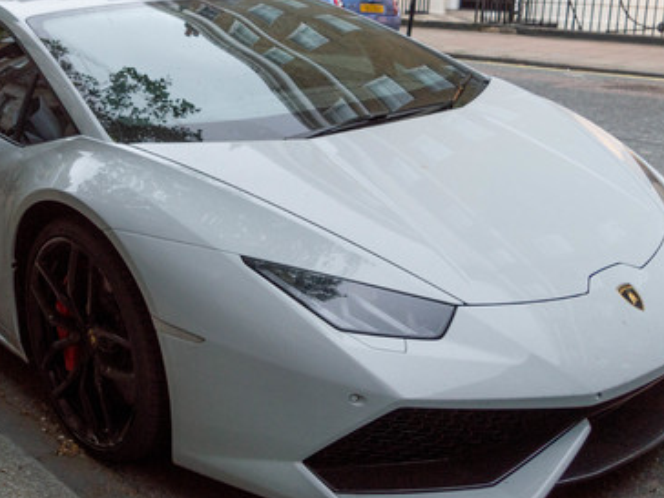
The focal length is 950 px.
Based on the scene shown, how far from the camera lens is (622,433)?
250cm

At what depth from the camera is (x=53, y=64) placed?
2933 millimetres

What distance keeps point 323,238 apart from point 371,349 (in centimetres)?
33

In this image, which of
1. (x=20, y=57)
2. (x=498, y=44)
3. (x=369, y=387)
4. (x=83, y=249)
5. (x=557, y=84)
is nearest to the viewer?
(x=369, y=387)

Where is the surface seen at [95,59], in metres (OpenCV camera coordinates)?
(-0.76, -0.61, 2.98)

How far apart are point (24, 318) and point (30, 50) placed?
0.88m

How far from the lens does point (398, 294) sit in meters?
2.21

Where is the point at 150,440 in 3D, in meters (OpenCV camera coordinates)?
(-0.48, 0.51, 2.51)

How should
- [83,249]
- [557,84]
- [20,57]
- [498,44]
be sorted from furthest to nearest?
[498,44]
[557,84]
[20,57]
[83,249]

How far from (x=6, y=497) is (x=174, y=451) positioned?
0.48 m

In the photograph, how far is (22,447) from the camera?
2.81 m

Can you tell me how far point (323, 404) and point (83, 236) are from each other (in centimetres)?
87

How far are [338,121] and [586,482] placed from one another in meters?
1.25

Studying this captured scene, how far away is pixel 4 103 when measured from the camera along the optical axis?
10.1ft

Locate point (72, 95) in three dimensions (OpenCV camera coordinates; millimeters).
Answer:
(-797, -470, 2839)

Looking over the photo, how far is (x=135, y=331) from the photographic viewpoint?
2.42 meters

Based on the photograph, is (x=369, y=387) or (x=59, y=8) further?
(x=59, y=8)

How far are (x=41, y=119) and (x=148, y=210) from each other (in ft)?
2.36

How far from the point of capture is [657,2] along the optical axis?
58.0 ft

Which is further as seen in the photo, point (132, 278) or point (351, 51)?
point (351, 51)

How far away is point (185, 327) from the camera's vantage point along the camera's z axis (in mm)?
2292

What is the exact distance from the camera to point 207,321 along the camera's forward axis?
7.38 ft

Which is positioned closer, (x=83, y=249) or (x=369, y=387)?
(x=369, y=387)
